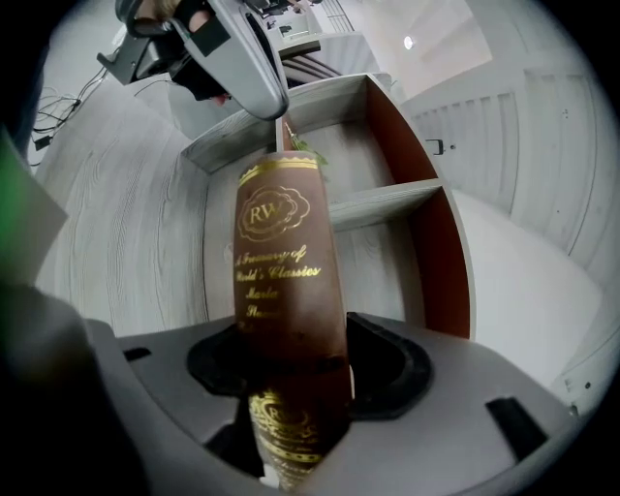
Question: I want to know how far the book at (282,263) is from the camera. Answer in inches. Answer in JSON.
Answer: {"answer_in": 3.1}

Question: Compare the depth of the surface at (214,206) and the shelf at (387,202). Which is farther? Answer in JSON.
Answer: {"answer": "surface at (214,206)"}

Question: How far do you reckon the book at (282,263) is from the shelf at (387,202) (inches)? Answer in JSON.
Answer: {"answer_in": 6.6}

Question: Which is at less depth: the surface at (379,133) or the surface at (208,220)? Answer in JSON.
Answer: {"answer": "surface at (379,133)"}

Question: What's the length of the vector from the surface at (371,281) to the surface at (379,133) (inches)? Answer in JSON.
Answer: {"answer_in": 13.5}

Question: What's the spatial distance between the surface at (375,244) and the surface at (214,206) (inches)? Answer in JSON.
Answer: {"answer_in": 18.0}

